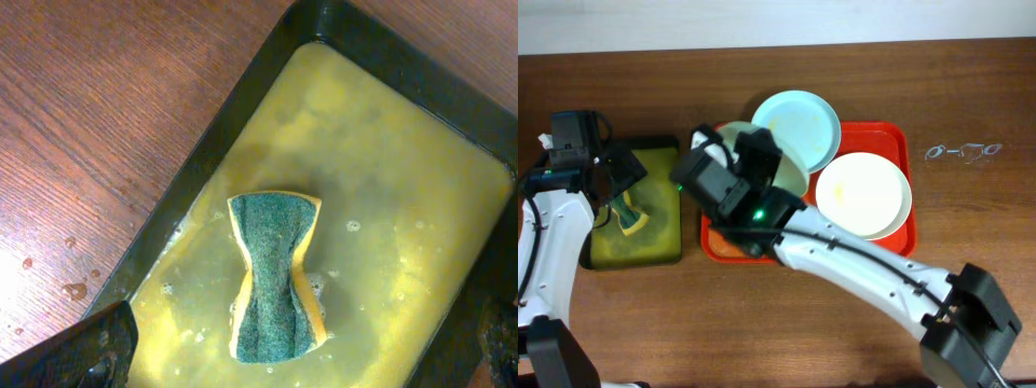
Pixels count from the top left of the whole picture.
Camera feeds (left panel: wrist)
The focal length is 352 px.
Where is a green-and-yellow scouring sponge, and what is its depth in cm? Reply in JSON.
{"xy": [275, 274], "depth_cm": 18.5}
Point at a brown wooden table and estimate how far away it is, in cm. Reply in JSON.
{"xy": [73, 108], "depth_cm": 20.8}
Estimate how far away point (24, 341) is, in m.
0.20
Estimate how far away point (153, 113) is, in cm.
21.4
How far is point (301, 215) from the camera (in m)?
0.19
